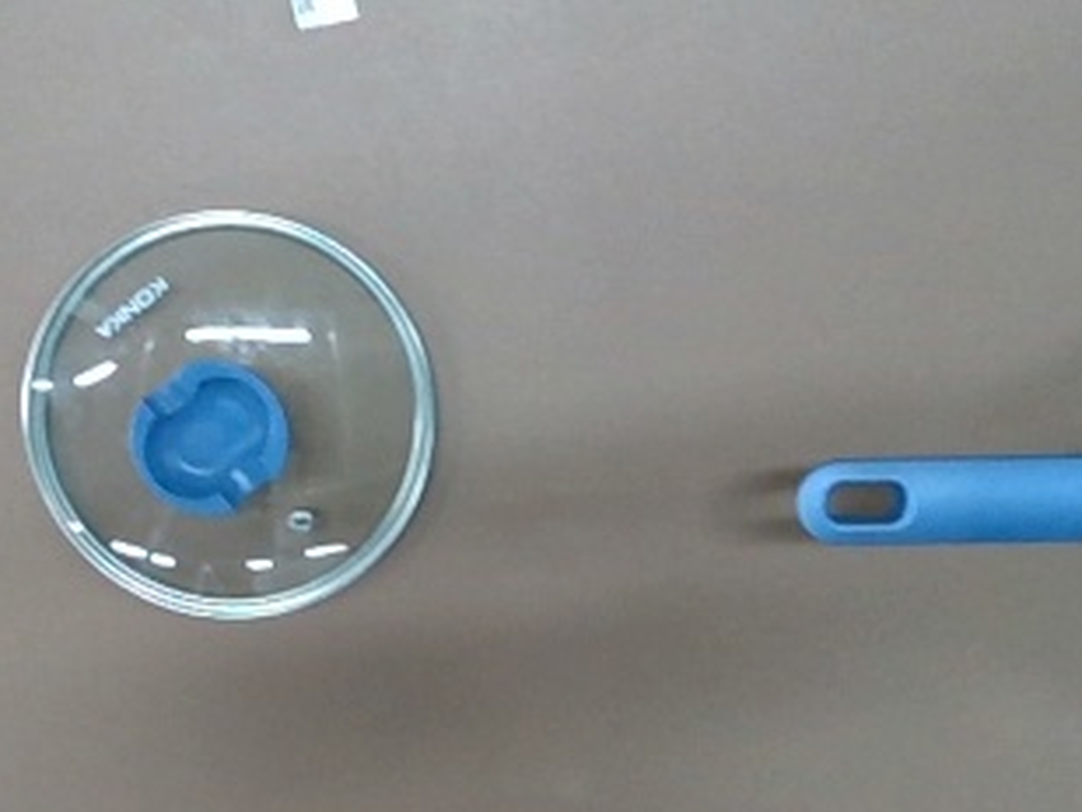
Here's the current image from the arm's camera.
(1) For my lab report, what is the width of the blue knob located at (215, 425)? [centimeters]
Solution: 6.2 centimeters
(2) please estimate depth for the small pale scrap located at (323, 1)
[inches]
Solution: 21.7 inches
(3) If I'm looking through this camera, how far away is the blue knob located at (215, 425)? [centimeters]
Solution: 54.0 centimeters
